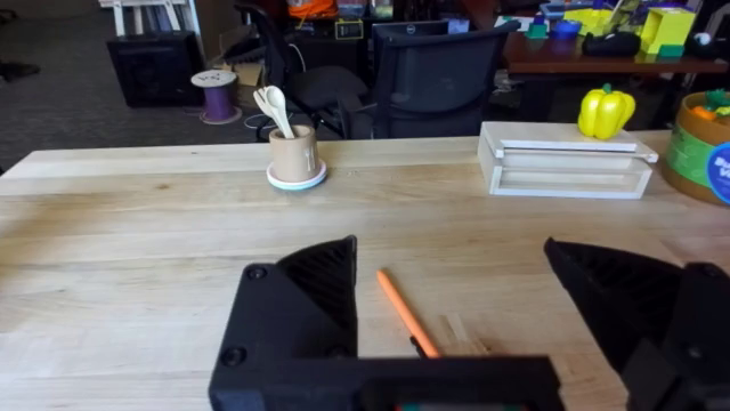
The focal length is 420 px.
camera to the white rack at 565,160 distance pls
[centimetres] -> 51.6 centimetres.
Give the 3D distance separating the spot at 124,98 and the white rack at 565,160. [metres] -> 3.635 metres.
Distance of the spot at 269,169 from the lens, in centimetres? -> 55.6 centimetres.
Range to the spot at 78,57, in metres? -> 4.248 metres.
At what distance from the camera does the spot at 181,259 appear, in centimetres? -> 43.7 centimetres.
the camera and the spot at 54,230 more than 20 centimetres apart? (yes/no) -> Yes.
